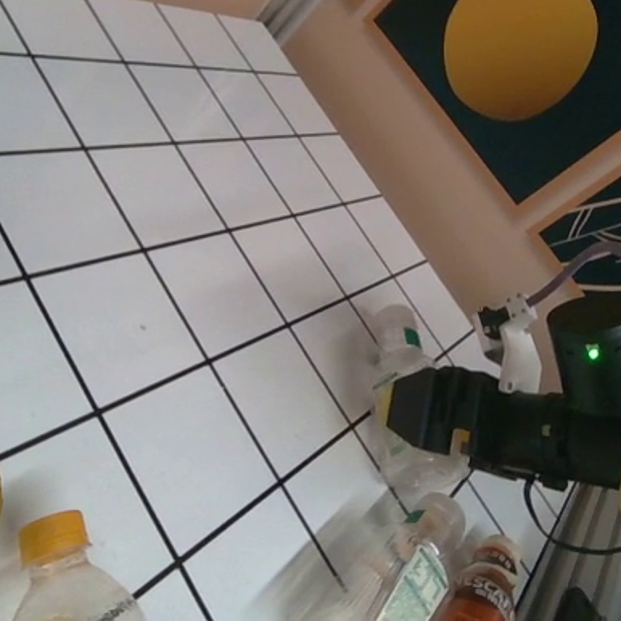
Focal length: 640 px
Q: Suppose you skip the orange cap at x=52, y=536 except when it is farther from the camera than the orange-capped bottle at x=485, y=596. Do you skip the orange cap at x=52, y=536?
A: yes
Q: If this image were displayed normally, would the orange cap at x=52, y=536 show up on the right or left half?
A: left
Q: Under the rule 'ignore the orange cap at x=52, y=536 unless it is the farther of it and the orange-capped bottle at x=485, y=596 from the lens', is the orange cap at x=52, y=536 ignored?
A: yes
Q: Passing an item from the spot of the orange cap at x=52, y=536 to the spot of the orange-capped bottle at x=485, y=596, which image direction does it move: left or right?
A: right
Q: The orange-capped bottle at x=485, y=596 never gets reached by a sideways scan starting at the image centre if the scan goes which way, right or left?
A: left
